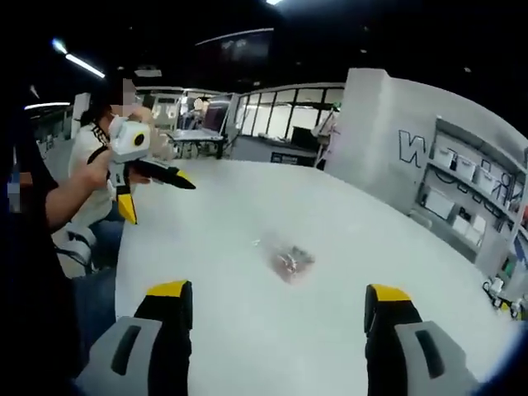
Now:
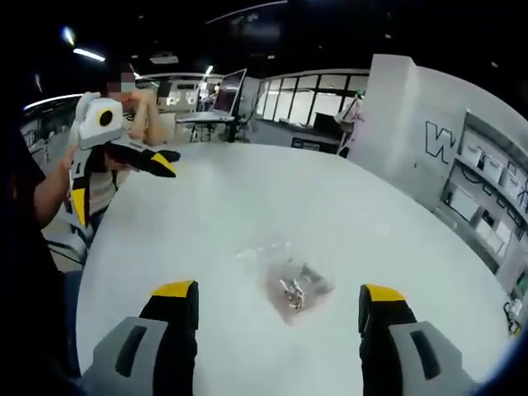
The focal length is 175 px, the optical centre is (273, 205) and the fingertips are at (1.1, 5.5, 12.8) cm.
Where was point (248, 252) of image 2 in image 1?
[253, 244]
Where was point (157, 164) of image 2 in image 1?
[180, 178]
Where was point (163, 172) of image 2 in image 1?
[185, 185]
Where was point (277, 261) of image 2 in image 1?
[276, 247]
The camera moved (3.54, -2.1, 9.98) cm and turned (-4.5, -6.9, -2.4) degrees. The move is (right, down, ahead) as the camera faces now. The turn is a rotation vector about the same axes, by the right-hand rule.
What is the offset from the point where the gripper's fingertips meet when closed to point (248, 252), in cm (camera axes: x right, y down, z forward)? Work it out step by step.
In image 1: (253, 244)
Lens distortion: small
With the camera's turn undone = (253, 244) rotated by (4.5, 6.9, 2.4) degrees = (273, 229)
Shift in x = 273 - 248 = 25 px
Pixels from centre = 273 - 273 = 0 px
Depth = (focal length · move right - pixels from centre · move ahead) / shift = (175 · 3.54 - 0 · 9.98) / 25 = (619.5 - 0) / 25 = 619.5 / 25 = 24.8 cm
Right of the camera ≈ -3.6 cm
Down from the camera ≈ 7.0 cm
Offset = (right, down, depth) - fingertips = (-3.6, 7.0, 24.8) - (1.1, 5.5, 12.8) = (-4.7, 1.5, 12.0) cm
Between the fingers? no
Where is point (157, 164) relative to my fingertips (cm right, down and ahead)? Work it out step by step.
In image 1: (180, 178)
Lens distortion: too large to triangulate
Estimated depth ≈ 23.2 cm
Right of the camera ≈ -18.9 cm
Down from the camera ≈ -6.6 cm
Offset = (right, down, depth) - fingertips = (-18.9, -6.6, 23.2) - (1.1, 5.5, 12.8) = (-20.0, -12.1, 10.4) cm
Between the fingers? no
